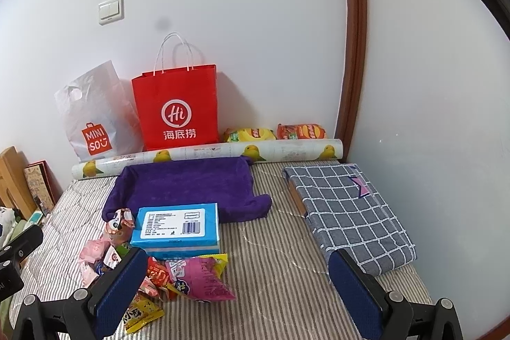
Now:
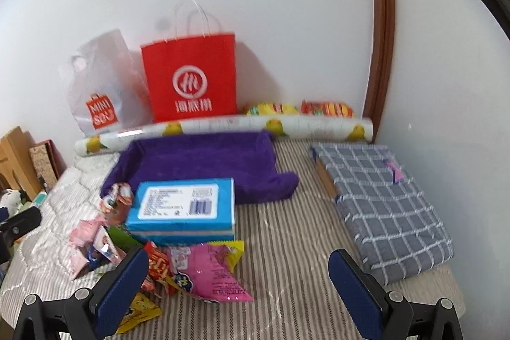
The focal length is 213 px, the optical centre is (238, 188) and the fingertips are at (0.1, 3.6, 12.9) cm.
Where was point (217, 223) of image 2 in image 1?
[205, 240]
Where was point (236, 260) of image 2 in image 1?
[222, 269]
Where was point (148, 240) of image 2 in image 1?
[150, 256]
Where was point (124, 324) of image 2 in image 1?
[134, 324]
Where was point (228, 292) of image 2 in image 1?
[217, 293]
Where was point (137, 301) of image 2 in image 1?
[145, 304]
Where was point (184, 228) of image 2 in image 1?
[179, 245]
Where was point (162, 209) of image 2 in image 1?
[160, 230]
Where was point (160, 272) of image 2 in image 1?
[161, 281]
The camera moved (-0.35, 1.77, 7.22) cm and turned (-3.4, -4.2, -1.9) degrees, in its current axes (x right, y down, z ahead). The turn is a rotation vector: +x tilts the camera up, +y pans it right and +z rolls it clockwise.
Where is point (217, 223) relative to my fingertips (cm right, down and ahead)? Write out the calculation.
Match in image 1: (205, 240)
Lens distortion: small
With the camera's turn undone = (205, 240) rotated by (3.4, 4.2, 1.9) degrees = (220, 226)
Parallax in x = 220 - 217 = 3 px, too small to triangulate
Depth by eye ≈ 27.1 cm
Right of the camera = (x - centre x) · depth / focal length = (217 - 238) · 27.1 / 213 = -2.7 cm
Down from the camera = (y - centre y) · depth / focal length = (223 - 188) · 27.1 / 213 = 4.5 cm
Offset = (right, down, depth) - fingertips = (-2.7, 4.5, 27.1) - (0.1, 3.6, 12.9) = (-2.8, 0.9, 14.2) cm
Between the fingers? no
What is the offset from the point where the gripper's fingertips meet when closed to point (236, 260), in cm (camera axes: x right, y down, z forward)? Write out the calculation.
Match in image 1: (222, 269)
Lens distortion: small
With the camera's turn undone = (222, 269) rotated by (3.4, 4.2, 1.9) degrees = (235, 254)
Parallax in y = 254 - 260 = -6 px, too small to triangulate
Depth by eye ≈ 26.5 cm
Right of the camera ≈ -0.3 cm
Down from the camera ≈ 9.4 cm
Offset = (right, down, depth) - fingertips = (-0.3, 9.4, 26.5) - (0.1, 3.6, 12.9) = (-0.4, 5.8, 13.6) cm
Between the fingers? no
